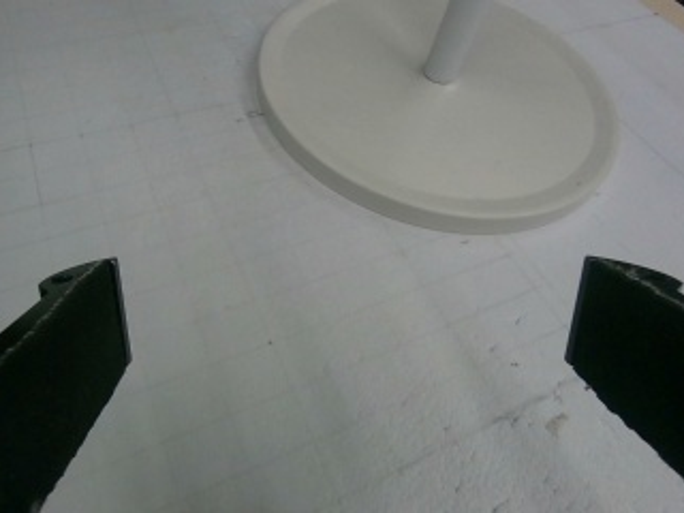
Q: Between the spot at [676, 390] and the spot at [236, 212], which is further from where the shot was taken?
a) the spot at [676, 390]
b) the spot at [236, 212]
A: b)
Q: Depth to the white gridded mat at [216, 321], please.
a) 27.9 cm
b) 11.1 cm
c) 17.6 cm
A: c)
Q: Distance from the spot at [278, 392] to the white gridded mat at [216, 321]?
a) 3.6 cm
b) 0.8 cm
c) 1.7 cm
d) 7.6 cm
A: a)
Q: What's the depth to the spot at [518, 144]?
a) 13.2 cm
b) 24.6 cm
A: b)
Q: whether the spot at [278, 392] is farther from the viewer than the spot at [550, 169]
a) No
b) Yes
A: a)
